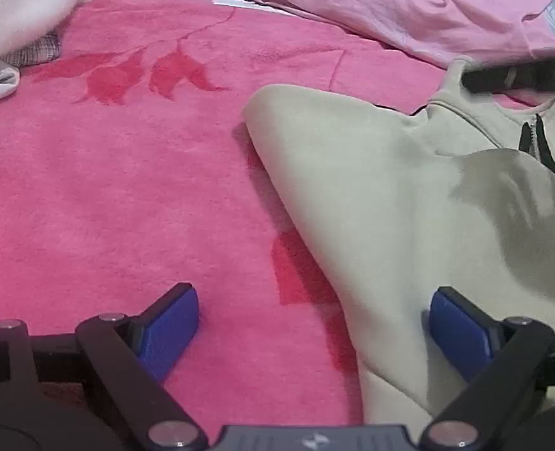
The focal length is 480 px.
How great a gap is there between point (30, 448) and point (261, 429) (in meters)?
0.035

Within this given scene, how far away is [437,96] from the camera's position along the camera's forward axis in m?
0.320

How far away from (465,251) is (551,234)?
5.3cm

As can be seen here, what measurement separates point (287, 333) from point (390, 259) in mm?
45

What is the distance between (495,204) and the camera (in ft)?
0.642

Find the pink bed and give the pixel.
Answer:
[56,195]

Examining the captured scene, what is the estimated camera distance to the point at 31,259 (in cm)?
14.7

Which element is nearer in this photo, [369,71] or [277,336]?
[277,336]

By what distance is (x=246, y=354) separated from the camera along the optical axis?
14.1 cm

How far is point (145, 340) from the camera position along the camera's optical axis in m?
0.106

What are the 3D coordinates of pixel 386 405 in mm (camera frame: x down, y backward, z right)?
(51, -125, 30)

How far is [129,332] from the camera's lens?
0.106m

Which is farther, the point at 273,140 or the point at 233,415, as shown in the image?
the point at 273,140

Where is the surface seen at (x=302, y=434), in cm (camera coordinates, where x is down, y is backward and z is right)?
(3.1, -6.4, 0.3)

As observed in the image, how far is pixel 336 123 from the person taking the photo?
217 mm

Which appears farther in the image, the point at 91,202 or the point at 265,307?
the point at 91,202

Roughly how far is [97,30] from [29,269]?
0.267 meters

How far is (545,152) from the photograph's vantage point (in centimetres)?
33.1
